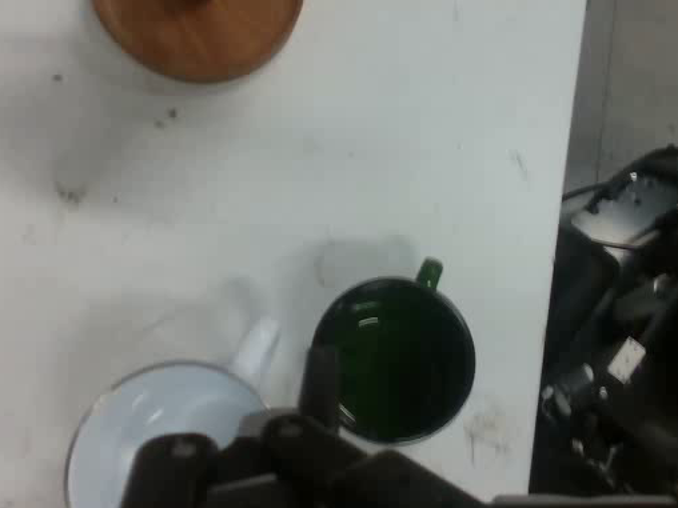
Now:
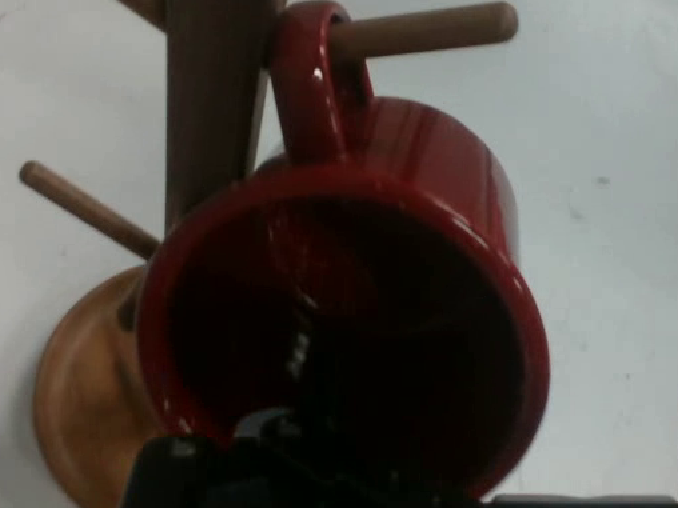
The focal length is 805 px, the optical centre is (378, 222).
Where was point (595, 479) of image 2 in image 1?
[517, 9]
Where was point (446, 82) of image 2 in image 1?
out of view
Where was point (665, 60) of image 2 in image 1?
out of view
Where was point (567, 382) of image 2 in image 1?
out of view
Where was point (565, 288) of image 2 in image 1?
out of view
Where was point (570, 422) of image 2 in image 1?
out of view
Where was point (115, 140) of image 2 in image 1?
out of view
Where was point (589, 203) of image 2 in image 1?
out of view
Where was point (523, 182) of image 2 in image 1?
out of view
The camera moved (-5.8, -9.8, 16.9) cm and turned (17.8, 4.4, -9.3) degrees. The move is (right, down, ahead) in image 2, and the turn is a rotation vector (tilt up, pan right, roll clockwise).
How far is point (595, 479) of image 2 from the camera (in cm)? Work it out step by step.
Same point in image 1: (517, 9)
Lens distortion: small
Corrected for the turn = (517, 9) rotated by (-17.8, -4.4, 9.3) degrees = (462, 283)
Shift in y = 283 - 479 = -196 px
Pixels from centre = 283 - 222 = 61 px
Depth = (focal length * move down - pixels from centre * move ahead) / shift = (805 * (-9.8) - 61 * 16.9) / (-196) = (-7889 - 1030.9) / (-196) = -8919.9 / (-196) = 45.5 cm
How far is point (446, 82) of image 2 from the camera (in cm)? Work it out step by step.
Same point in image 1: out of view, so can't triangulate
Depth by eye: about 60.5 cm
